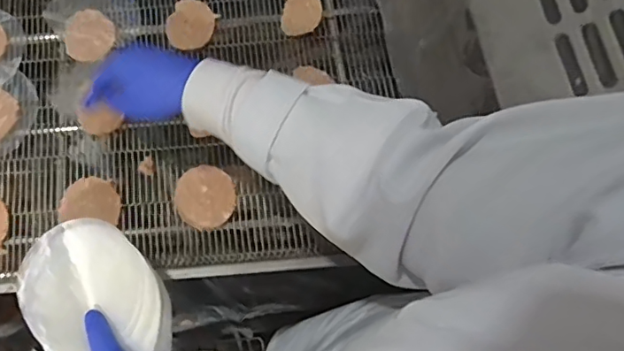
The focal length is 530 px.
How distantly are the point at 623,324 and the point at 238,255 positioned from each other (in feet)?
1.408

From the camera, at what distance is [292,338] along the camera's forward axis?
2.636ft

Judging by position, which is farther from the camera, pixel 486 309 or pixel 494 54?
pixel 494 54

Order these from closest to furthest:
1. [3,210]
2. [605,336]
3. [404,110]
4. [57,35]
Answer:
[605,336] → [404,110] → [3,210] → [57,35]

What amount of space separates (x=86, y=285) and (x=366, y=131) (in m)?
0.300

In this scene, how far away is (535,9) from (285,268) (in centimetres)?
33.5

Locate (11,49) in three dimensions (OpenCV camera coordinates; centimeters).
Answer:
(-37.7, -15.7, 60.1)

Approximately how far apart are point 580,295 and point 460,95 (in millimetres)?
300

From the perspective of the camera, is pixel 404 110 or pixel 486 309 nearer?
pixel 486 309

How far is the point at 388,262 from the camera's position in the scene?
0.463 m

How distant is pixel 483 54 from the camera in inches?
19.05

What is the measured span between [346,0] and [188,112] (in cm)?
33.2

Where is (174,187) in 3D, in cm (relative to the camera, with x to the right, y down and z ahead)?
(-16.0, 1.5, 60.3)

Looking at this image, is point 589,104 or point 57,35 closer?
point 589,104

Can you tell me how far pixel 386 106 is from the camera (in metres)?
0.451

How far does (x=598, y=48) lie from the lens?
1.389 ft

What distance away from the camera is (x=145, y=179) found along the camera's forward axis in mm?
598

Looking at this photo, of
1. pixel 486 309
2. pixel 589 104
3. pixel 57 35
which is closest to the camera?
pixel 486 309

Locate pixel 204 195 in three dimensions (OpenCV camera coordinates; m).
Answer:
(-0.124, 0.023, 0.602)

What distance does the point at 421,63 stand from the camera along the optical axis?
1.850 ft

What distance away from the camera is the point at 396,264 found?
462 millimetres

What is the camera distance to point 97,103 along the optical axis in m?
0.541

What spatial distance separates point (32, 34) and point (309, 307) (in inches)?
21.72
